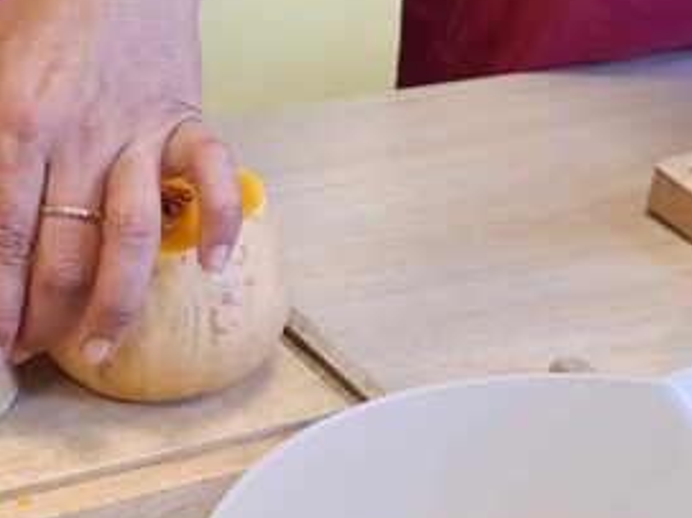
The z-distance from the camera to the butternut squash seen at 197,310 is 105.6 centimeters.
